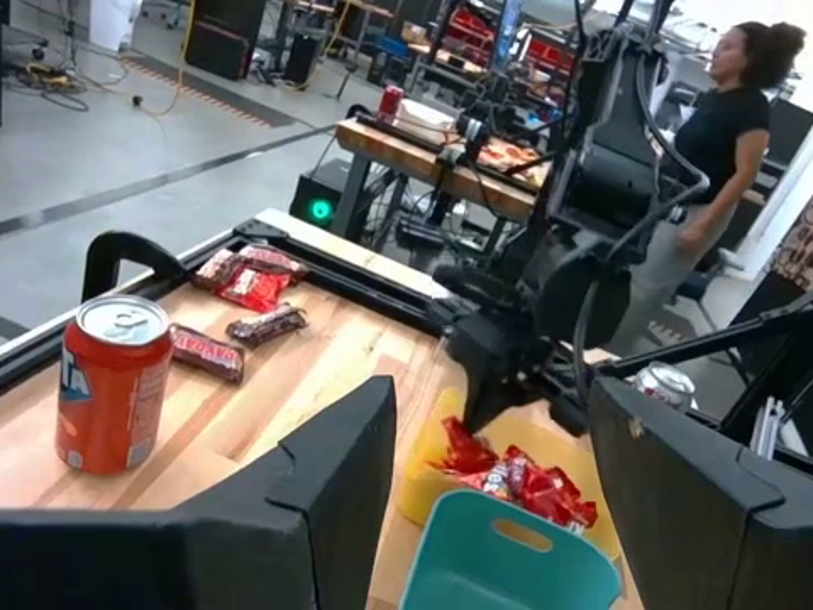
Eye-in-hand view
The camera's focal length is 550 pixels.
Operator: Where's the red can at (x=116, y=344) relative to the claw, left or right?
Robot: left
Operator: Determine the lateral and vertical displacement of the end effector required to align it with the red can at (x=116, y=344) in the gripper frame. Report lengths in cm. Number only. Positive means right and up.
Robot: (-22.3, -8.4)
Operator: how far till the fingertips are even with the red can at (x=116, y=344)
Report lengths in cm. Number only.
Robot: 22.1
